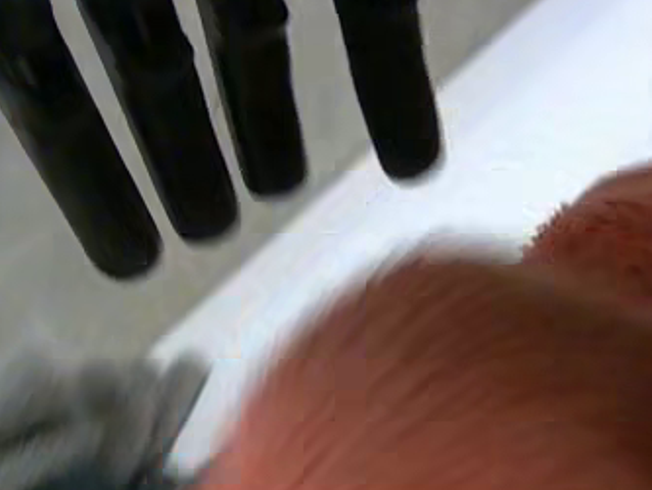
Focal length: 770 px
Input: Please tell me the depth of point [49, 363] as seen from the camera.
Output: Depth: 29.7 centimeters.
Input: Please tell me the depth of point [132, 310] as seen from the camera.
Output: Depth: 60.2 centimeters.
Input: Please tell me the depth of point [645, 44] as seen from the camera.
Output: Depth: 32.7 centimeters.
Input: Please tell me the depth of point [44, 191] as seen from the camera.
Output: Depth: 57.6 centimeters.
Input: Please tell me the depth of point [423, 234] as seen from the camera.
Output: Depth: 34.4 centimeters.
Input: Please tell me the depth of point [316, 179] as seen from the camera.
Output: Depth: 59.0 centimeters.
